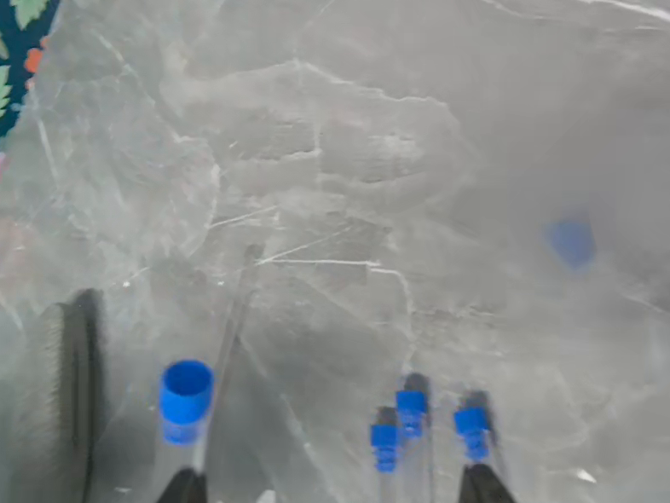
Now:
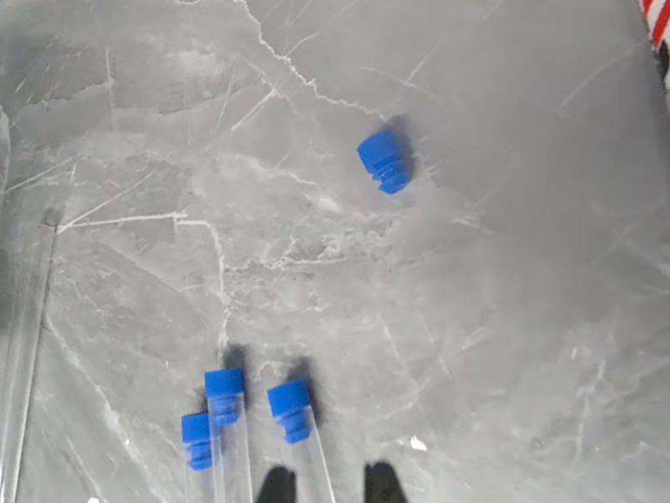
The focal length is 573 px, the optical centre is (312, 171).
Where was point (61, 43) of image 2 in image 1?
[273, 116]
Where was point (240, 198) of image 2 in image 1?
[431, 257]
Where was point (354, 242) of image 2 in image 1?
[534, 303]
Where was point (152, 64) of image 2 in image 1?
[356, 142]
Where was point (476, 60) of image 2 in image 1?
[653, 176]
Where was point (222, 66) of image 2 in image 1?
[422, 151]
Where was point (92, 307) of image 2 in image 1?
[283, 329]
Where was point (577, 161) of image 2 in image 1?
out of view
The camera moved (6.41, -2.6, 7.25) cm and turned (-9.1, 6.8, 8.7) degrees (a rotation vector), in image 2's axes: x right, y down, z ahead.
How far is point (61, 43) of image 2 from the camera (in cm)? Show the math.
Same point in image 1: (273, 116)
Lens distortion: small, but non-square pixels can throw off triangulation
Depth by eye ≈ 35.8 cm
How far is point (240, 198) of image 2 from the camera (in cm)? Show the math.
Same point in image 1: (431, 257)
Lens distortion: small
With the camera's turn undone = (431, 257) rotated by (9.1, -6.8, -8.7) degrees = (365, 152)
Parallax in x = 365 - 240 = 125 px
Pixels from centre = 365 - 312 = 53 px
Depth = (focal length × move right - pixels from centre × move ahead) / parallax = (573 × 6.41 - 53 × 7.25) / 125 = (3672.93 - 384.25) / 125 = 3288.68 / 125 = 26.3 cm
